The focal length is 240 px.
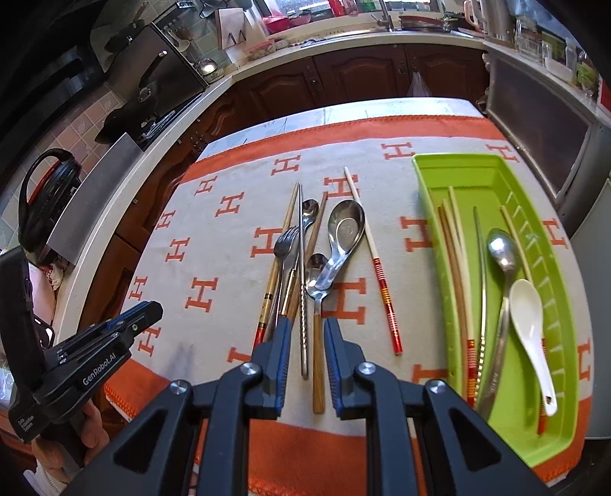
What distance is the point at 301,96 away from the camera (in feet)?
2.642

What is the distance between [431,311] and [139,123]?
3.155ft

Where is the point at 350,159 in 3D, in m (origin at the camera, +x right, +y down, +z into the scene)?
(0.063, -0.148, 0.307)

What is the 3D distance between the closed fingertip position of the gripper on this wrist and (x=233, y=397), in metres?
0.071

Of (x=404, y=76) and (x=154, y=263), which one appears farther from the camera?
(x=404, y=76)

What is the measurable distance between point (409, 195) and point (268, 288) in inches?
7.48

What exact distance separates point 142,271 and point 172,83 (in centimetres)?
87.4

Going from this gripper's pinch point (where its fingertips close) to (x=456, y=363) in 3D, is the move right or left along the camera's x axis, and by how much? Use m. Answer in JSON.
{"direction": "right", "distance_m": 0.095}

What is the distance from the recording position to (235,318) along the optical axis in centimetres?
23.8

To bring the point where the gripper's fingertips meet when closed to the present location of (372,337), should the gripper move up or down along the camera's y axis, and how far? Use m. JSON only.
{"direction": "down", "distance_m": 0.026}

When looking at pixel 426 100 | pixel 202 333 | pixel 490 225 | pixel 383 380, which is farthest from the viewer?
pixel 426 100

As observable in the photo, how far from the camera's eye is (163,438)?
0.042m

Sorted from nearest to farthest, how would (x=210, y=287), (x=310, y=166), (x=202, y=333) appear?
(x=202, y=333) < (x=210, y=287) < (x=310, y=166)

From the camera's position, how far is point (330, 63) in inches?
25.92

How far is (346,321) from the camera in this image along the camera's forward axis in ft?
0.654

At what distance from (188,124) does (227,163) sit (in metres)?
0.316

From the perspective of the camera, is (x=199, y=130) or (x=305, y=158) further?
(x=199, y=130)

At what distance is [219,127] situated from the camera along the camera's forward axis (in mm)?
712

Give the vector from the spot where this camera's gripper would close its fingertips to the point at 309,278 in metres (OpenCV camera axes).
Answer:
(0.002, -0.021, 0.096)

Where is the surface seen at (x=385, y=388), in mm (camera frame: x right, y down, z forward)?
(27, 42, 67)

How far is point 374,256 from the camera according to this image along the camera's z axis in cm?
21.6

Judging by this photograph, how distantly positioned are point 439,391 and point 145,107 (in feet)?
3.095

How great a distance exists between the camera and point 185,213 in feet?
1.254

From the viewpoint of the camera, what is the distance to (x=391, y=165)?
0.276m

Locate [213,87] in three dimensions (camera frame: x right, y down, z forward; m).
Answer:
(-0.362, -0.682, 0.665)

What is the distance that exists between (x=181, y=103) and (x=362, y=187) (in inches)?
39.35

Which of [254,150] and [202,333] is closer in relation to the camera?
[202,333]
